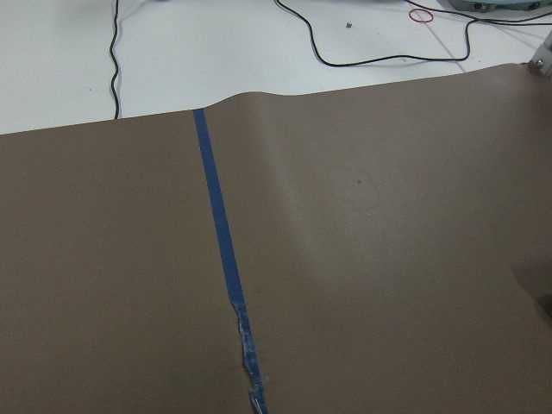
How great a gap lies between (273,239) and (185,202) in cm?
7.8

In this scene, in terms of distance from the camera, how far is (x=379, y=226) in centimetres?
31.4

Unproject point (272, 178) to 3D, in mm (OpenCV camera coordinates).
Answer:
(-3, -26, 338)

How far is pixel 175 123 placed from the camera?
0.369 meters

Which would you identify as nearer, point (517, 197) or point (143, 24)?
point (517, 197)

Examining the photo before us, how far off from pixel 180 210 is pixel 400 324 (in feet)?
0.598

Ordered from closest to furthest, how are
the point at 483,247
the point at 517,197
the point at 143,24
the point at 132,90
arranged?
the point at 483,247 → the point at 517,197 → the point at 132,90 → the point at 143,24

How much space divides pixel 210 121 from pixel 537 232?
29.2 centimetres

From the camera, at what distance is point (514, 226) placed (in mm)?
318

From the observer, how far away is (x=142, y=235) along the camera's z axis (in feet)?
0.993

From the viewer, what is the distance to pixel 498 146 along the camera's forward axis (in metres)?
0.369

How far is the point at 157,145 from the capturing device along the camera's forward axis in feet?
1.160

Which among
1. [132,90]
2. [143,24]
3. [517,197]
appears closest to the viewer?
[517,197]

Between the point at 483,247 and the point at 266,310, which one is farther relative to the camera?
the point at 483,247

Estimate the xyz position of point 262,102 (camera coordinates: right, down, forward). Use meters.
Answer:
(-0.013, -0.103, 0.387)

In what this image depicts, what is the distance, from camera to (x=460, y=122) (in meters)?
0.385

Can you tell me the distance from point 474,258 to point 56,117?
502 mm

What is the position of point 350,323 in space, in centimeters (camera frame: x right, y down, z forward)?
(5.0, 7.7, 27.0)

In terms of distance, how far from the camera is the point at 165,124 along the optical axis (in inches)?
14.49

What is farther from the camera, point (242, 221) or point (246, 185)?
point (246, 185)

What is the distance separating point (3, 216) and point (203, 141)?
0.167 metres

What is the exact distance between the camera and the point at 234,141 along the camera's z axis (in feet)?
1.181

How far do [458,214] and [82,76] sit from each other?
0.515 m
